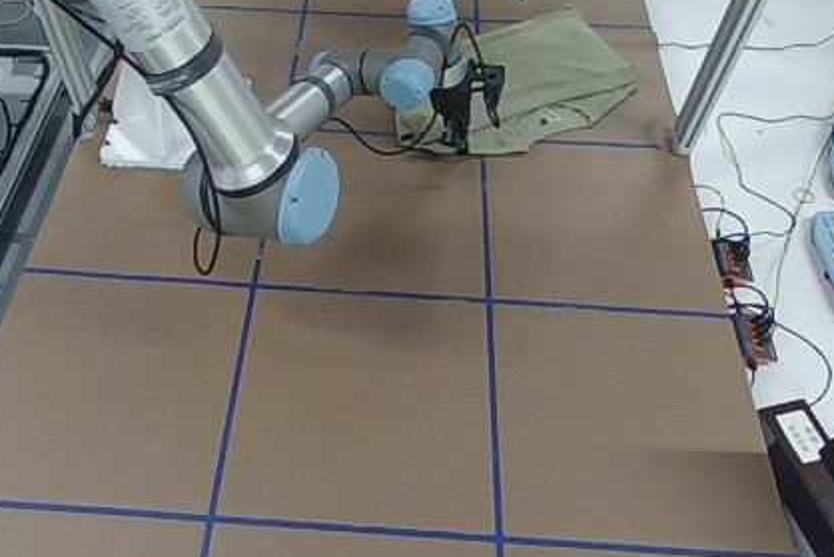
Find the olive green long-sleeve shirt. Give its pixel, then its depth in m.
(531, 80), 1.565 m
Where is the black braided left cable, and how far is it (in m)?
(449, 56), 1.181 m
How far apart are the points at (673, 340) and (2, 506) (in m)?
1.05
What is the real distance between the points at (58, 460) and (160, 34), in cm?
65.6
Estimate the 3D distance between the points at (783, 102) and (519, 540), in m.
1.30
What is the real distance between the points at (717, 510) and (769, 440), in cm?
16.3
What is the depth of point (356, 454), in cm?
108.0
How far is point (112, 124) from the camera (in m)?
1.46
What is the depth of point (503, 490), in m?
1.05
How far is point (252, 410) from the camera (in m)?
1.12
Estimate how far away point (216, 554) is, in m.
1.00
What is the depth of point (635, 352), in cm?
118.4
